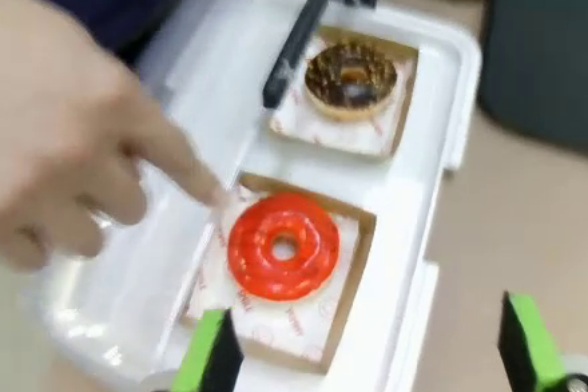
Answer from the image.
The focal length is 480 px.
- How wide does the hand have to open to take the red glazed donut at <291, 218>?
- Approximately 90 millimeters.
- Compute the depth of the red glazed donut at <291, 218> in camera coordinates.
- Approximately 394 millimeters.
